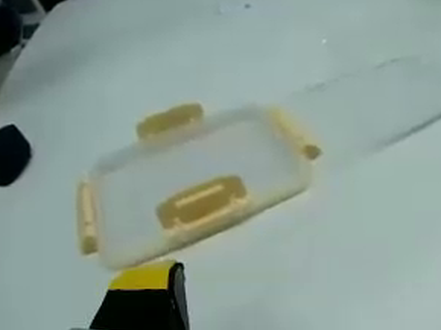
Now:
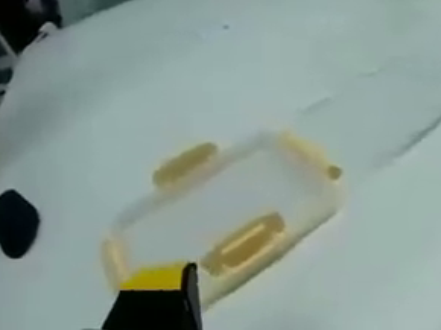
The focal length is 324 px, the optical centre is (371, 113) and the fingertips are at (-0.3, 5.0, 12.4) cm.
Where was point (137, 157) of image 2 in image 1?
[132, 112]
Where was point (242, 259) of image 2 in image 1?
[196, 217]
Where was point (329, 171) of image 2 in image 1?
[305, 149]
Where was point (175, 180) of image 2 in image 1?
[157, 134]
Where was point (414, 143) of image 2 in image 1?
[407, 136]
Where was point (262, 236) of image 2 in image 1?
[219, 197]
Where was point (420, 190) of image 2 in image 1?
[401, 183]
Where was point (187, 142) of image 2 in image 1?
[179, 101]
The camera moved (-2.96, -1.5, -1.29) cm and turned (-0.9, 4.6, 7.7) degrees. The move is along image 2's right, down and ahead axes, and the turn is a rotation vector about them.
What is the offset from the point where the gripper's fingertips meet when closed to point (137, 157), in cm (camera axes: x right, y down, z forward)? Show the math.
Same point in image 1: (132, 112)
Lens distortion: too large to triangulate
Estimated depth: about 25.7 cm
Right of the camera: about -23.2 cm
Down from the camera: about 4.3 cm
From the fingertips = (right, down, depth) - fingertips = (-23.2, 4.3, 25.7) - (-0.3, 5.0, 12.4) = (-22.9, -0.7, 13.3) cm
Between the fingers? no
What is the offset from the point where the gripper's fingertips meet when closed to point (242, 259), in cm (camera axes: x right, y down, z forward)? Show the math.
Same point in image 1: (196, 217)
Lens distortion: too large to triangulate
Estimated depth: about 17.2 cm
Right of the camera: about -7.9 cm
Down from the camera: about 8.9 cm
From the fingertips = (right, down, depth) - fingertips = (-7.9, 8.9, 17.2) - (-0.3, 5.0, 12.4) = (-7.6, 3.9, 4.8) cm
Between the fingers? no
